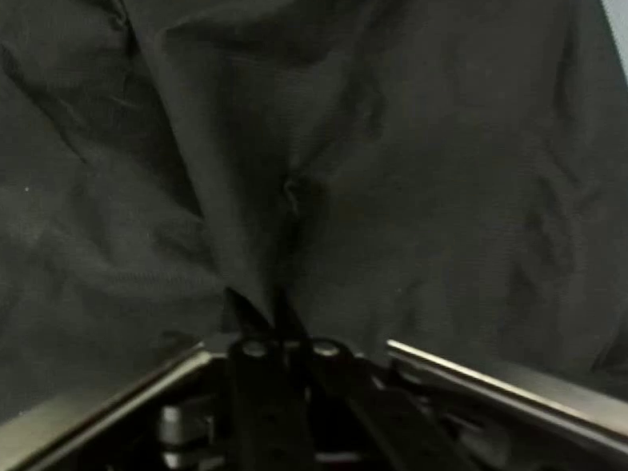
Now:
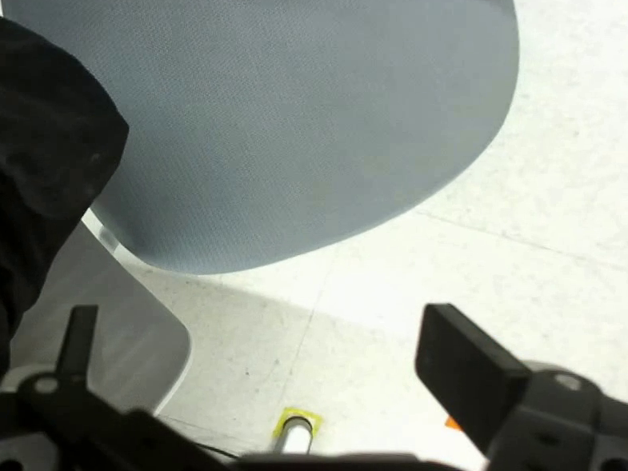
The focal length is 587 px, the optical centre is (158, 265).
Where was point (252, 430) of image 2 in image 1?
hidden
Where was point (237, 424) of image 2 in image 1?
hidden
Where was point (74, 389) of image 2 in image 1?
on the gripper
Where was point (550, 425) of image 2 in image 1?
on the gripper
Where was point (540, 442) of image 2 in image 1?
on the gripper
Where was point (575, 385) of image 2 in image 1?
on the gripper
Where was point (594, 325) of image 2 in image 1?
out of view
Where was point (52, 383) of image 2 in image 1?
on the gripper
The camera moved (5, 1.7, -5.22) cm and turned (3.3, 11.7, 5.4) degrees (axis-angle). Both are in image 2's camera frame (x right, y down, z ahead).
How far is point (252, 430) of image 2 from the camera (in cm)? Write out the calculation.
Same point in image 1: hidden, so can't triangulate
Depth ~ 131.9 cm
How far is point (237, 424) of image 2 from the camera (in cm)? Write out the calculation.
Same point in image 1: hidden, so can't triangulate
Depth ~ 132.0 cm
